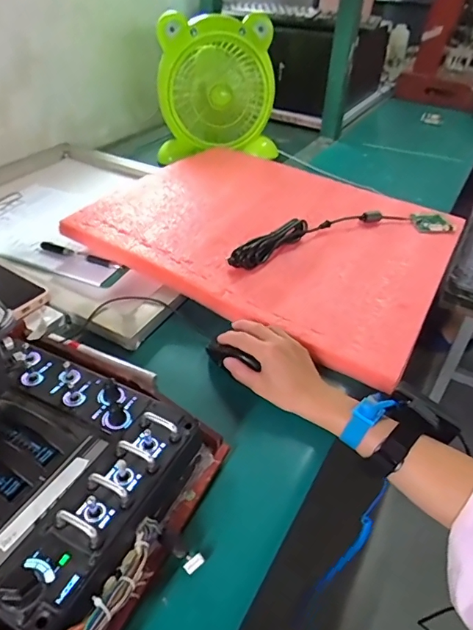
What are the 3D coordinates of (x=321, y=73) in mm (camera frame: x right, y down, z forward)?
(199, -568, 1087)

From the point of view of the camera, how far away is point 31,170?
910 millimetres

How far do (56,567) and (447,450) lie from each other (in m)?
0.338

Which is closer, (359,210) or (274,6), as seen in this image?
(359,210)

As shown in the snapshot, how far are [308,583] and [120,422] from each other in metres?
0.413

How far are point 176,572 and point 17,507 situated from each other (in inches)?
5.07

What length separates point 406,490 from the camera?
1.401ft

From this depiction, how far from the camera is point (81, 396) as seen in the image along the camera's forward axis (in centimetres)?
40.7

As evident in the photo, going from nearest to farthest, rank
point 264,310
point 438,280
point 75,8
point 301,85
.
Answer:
point 264,310 < point 438,280 < point 75,8 < point 301,85

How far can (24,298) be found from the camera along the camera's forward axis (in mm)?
572

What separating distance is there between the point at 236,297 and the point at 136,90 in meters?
0.750

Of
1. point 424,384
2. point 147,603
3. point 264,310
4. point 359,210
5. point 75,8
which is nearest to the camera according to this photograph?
point 147,603

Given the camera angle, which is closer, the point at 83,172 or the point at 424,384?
the point at 83,172

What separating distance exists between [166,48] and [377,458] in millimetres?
824

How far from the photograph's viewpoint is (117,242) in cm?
62.2

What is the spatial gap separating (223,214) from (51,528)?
0.527 m

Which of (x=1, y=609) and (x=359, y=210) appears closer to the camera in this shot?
(x=1, y=609)

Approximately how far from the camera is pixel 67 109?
973mm

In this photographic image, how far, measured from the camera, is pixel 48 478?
34.5cm

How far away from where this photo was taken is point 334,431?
1.506ft

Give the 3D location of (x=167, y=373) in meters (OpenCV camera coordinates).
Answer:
(-0.079, 0.066, 0.526)

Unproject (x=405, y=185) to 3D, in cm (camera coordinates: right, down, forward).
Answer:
(42.2, -32.3, 115.4)

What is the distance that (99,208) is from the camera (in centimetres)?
69.9
